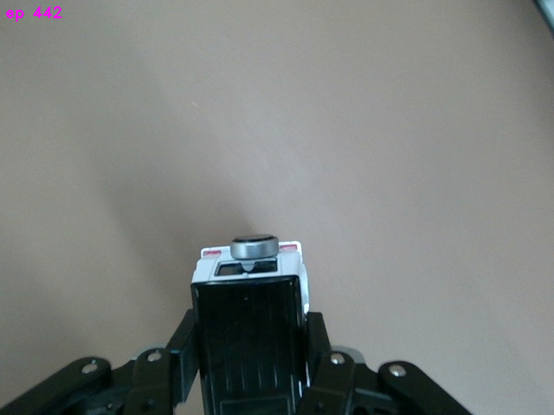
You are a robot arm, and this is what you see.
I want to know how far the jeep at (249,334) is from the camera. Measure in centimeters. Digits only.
13.6

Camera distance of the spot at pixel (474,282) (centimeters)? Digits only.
33.0

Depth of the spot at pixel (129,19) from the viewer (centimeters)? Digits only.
29.7

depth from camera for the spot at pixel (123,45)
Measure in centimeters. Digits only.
29.7

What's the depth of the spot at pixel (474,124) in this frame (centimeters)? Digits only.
32.6

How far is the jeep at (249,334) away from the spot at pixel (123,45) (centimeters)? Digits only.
28.5

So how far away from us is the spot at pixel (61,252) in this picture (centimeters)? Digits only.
29.7

